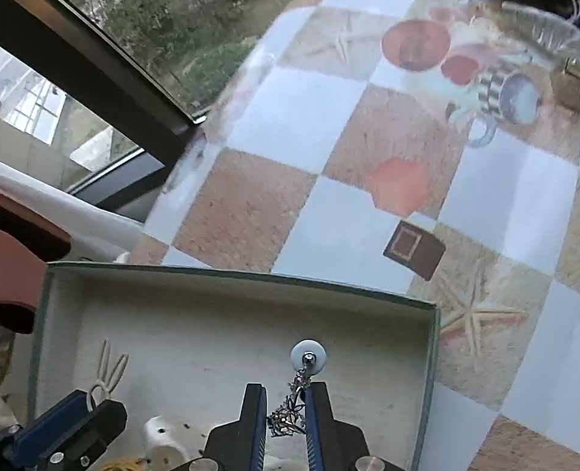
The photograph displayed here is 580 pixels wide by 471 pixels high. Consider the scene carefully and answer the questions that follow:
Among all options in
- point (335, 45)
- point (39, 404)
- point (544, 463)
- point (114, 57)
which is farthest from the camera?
point (114, 57)

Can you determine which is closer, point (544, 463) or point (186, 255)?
point (544, 463)

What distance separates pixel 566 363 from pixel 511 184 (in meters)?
0.088

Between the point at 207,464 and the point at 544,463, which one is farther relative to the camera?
the point at 544,463

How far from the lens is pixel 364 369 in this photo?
15.0cm

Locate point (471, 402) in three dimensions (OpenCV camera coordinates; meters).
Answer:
(0.079, 0.068, 0.134)

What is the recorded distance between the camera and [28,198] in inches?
18.98

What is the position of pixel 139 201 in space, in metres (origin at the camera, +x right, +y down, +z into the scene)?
(-0.362, -0.091, 0.856)

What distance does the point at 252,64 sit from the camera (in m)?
0.237

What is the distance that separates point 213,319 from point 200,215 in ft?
0.200

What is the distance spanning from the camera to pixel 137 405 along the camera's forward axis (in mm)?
177

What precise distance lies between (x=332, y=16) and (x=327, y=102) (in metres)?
0.085

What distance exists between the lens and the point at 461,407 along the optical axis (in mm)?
135

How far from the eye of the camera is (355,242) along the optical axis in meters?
0.173

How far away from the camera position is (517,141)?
0.165 meters

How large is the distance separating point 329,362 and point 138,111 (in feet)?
1.970

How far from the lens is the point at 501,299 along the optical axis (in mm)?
145
